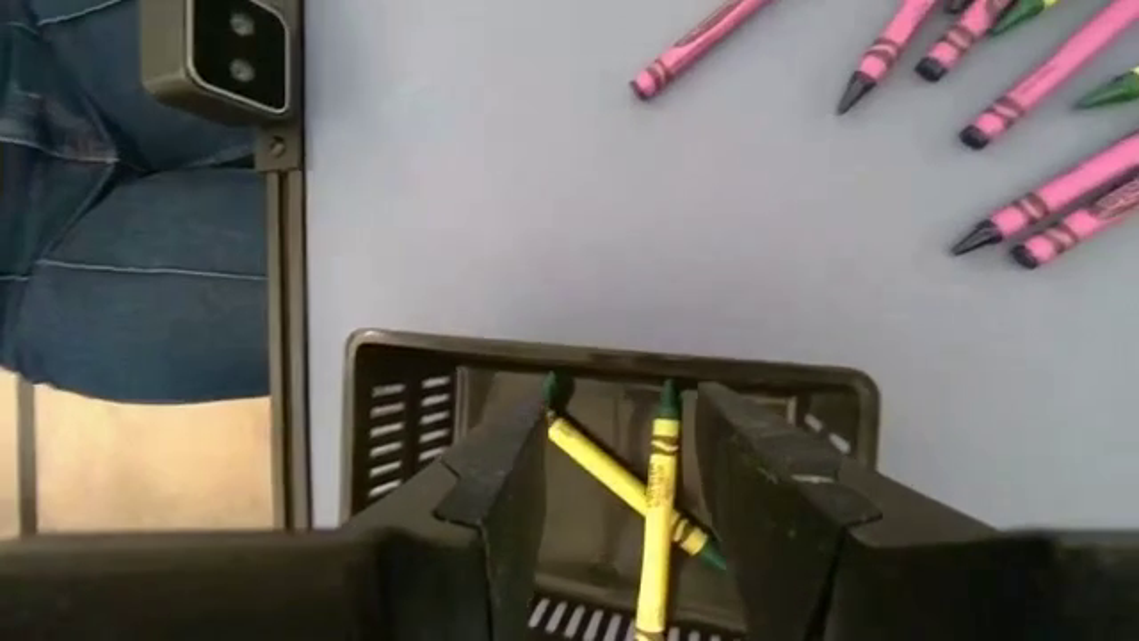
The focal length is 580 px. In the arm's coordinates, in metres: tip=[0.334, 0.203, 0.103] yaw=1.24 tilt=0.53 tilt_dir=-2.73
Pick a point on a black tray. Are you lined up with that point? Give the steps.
Black tray: at (411, 401)
Going straight down, the gripper lands at: (677, 388)
Offset right in the picture ~ -0.100 m
Offset up in the picture ~ -0.010 m
Picture right, in the arm's axes = (cos(yaw), sin(yaw)) = (cos(1.24), sin(1.24)) = (0.325, 0.946)
Picture up, in the arm's axes = (-sin(yaw), cos(yaw)) = (-0.946, 0.325)
Move = offset right * picture right + offset up * picture up = -0.100 * (0.325, 0.946) + (-0.010) * (-0.946, 0.325) = (-0.023, -0.098) m
Goal = tip + move = (0.334, 0.203) + (-0.023, -0.098) = (0.311, 0.105) m
Distance to move = sqrt((-0.023)**2 + (-0.098)**2) = 0.101 m
Lined up (within 0.02 m)? 0.101 >= 0.02, so no
